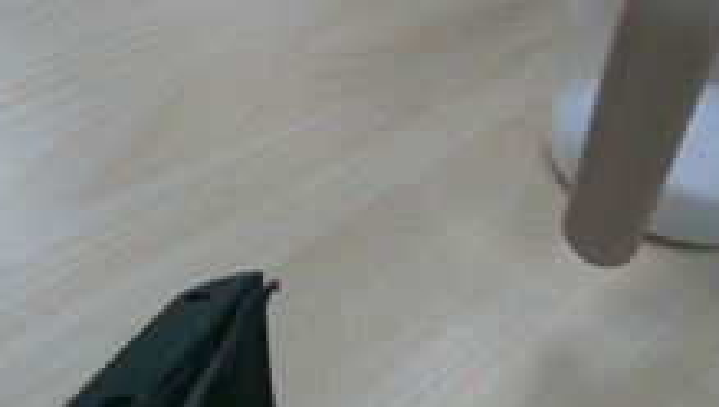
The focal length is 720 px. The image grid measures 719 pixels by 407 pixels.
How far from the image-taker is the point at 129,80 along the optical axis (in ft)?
0.787

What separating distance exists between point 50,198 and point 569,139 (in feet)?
0.461

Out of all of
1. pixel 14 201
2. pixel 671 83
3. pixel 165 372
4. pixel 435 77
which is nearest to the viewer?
pixel 165 372

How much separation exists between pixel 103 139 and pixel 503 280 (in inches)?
4.84

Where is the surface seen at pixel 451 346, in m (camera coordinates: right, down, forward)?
(0.022, 0.034, 0.164)

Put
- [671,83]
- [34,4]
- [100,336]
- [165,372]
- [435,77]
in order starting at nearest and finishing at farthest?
[165,372] < [671,83] < [100,336] < [435,77] < [34,4]

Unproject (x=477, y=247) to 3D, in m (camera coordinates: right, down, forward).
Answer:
(0.031, 0.012, 0.186)

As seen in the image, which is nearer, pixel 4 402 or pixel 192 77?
pixel 4 402

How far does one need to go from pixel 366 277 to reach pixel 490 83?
0.090 m

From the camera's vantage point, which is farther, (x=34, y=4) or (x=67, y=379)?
(x=34, y=4)

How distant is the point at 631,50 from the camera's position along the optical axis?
120mm

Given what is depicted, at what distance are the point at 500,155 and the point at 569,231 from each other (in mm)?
62

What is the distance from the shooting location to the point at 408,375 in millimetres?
160

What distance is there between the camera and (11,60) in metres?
0.248

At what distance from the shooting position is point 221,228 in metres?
0.194

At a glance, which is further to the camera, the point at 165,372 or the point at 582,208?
the point at 582,208

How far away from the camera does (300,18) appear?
26.4cm

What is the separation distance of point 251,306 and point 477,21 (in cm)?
19.4

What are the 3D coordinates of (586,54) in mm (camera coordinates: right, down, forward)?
(57, -37, 175)

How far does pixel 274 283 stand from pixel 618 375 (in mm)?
84

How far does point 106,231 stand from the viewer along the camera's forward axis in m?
0.194

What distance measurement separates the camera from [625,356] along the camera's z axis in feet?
0.524

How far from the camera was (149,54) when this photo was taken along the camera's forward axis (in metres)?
0.250
